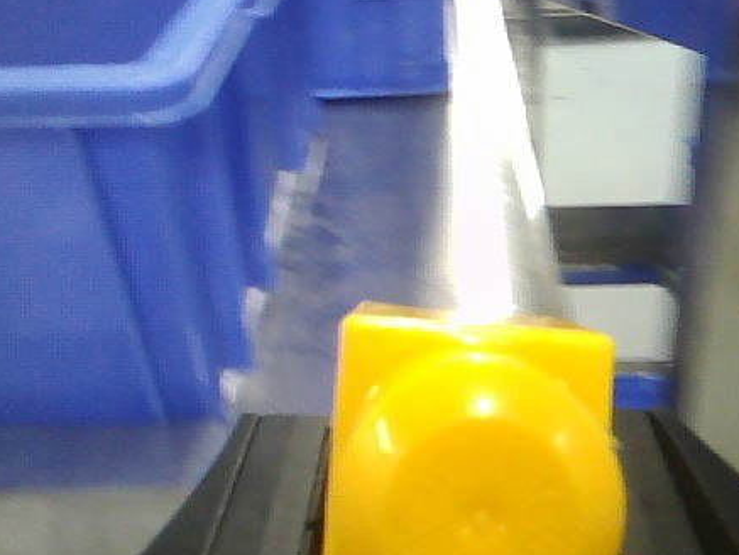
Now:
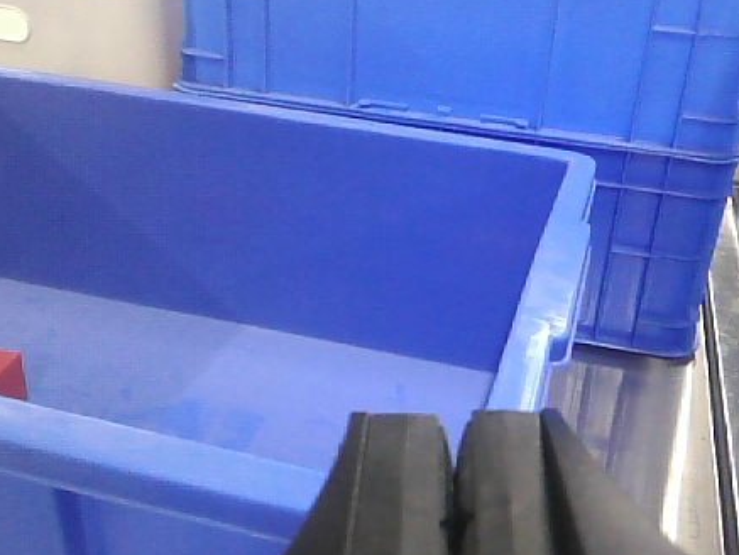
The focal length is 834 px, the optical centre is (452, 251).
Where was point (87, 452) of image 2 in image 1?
out of view
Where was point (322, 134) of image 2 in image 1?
out of view
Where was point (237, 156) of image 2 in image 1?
out of view
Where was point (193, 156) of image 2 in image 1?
out of view
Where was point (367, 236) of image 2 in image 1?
[108, 15]
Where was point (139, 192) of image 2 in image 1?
out of view
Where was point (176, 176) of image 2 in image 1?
out of view
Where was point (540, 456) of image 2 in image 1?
on the gripper
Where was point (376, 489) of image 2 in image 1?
on the gripper
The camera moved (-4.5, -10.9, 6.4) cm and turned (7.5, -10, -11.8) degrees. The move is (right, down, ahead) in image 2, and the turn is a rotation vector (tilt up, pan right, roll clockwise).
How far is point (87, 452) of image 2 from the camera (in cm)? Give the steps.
In image 1: out of view, so can't triangulate
Estimated depth ≈ 24.9 cm
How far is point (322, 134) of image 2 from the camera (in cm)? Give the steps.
In image 1: out of view, so can't triangulate
Estimated depth ≈ 55.1 cm
